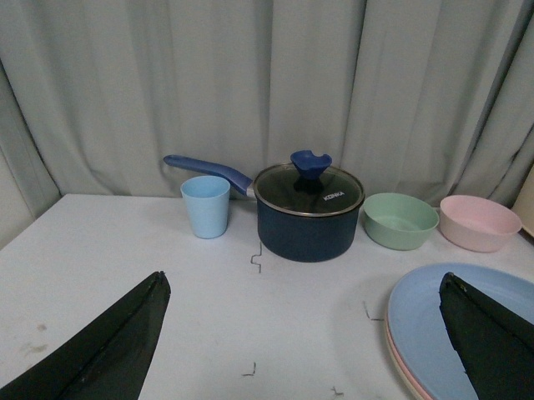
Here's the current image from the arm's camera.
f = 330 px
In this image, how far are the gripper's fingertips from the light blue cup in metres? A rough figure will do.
0.43
